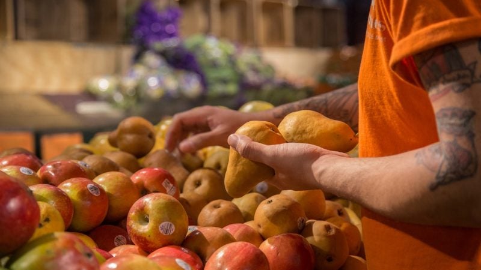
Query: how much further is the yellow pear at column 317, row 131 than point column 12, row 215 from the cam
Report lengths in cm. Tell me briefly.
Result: Roughly 23.3 centimetres.
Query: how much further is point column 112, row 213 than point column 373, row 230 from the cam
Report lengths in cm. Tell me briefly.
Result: Roughly 15.2 centimetres.
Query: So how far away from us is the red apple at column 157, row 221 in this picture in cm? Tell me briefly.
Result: Roughly 98.0 centimetres.
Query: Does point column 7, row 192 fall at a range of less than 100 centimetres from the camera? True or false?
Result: true
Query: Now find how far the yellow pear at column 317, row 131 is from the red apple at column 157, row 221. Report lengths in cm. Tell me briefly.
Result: I get 23.6 centimetres.
